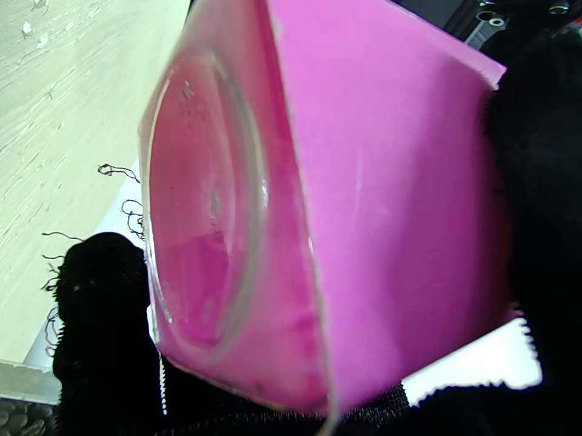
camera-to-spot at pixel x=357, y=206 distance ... 0.062 m.
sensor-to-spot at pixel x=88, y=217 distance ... 0.498 m.
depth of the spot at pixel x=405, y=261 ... 0.064 m.
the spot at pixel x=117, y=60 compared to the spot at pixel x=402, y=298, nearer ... The spot at pixel x=402, y=298.
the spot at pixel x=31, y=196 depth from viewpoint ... 0.292 m.
